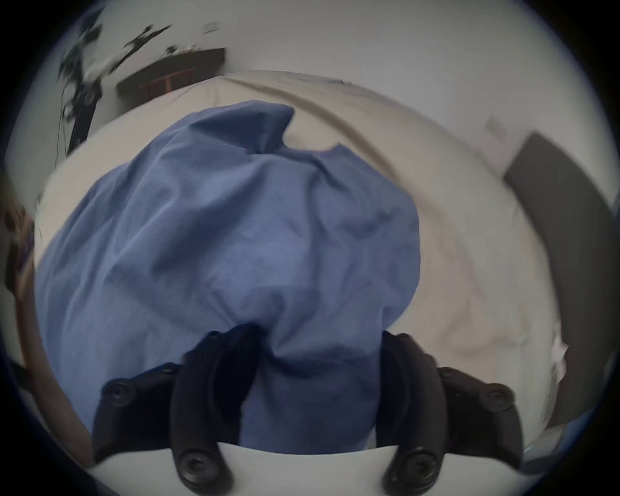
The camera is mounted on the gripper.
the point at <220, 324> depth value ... 10.8 centimeters
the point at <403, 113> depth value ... 56.1 centimeters
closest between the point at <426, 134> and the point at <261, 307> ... The point at <261, 307>
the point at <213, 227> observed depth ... 12.7 centimeters
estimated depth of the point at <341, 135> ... 25.6 centimeters
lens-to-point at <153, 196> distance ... 12.1 centimeters
